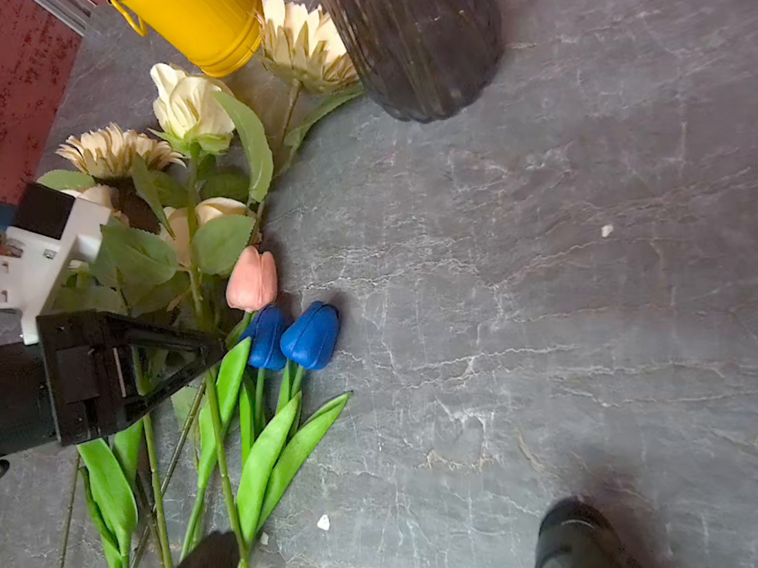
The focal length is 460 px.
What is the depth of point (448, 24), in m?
0.274
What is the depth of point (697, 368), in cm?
23.2
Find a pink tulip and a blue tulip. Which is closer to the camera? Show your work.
Pink tulip: pixel (253, 283), depth ≈ 33.8 cm
Blue tulip: pixel (308, 341), depth ≈ 30.3 cm
Depths: 30.3 < 33.8
Closer: blue tulip
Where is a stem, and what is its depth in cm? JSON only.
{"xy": [212, 398], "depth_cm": 31.9}
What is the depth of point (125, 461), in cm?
35.1
